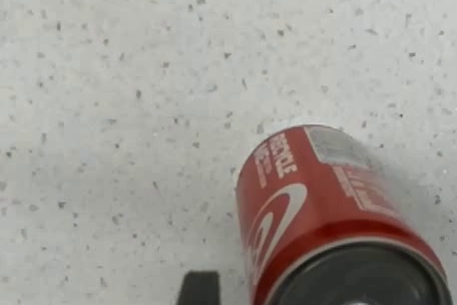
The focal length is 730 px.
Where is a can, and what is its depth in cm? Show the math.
Pixel: (346, 277)
Edges: (249, 283), (426, 243)
Size in the image = sqrt((426 - 249)**2 + (283 - 243)**2) = 181 px
True size ~ 4.9 cm
Distance from the camera = focal length * true size / size in the image = 730 * 4.9 / 181 = 19.8 cm
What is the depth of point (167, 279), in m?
0.301
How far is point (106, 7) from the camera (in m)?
0.257
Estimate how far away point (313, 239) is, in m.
0.193
